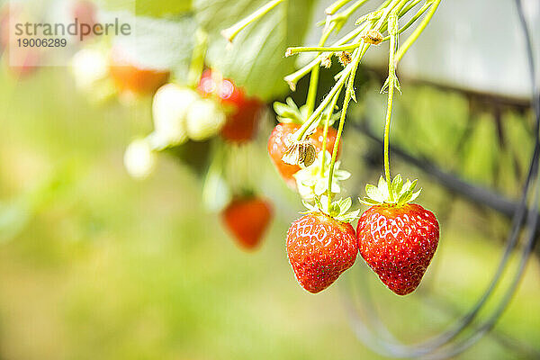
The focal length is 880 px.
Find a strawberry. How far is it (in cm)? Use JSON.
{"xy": [397, 235], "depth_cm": 32.5}
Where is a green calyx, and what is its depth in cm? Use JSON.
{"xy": [296, 113], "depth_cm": 38.2}
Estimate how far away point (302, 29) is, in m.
0.44
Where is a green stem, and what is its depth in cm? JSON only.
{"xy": [390, 94], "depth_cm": 29.4}
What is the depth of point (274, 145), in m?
0.37
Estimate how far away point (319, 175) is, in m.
0.34
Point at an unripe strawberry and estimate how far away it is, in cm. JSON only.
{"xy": [172, 113], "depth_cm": 48.1}
